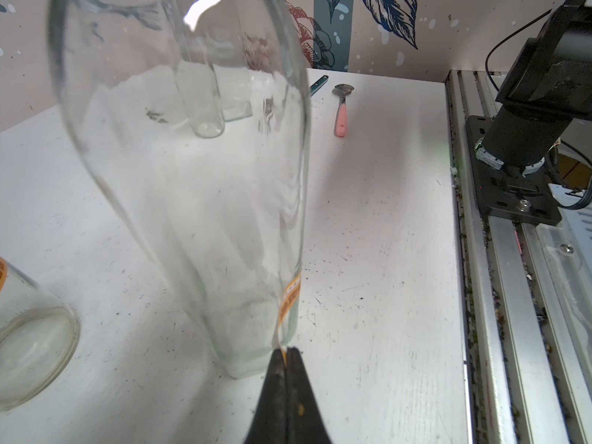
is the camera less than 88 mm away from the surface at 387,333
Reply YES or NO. NO
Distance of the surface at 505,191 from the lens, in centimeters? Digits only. 29.2
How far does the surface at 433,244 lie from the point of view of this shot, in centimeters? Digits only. 26.1
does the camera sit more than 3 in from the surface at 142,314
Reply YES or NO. YES
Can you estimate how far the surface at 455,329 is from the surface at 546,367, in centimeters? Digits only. 5.9
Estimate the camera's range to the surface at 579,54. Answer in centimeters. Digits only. 21.8
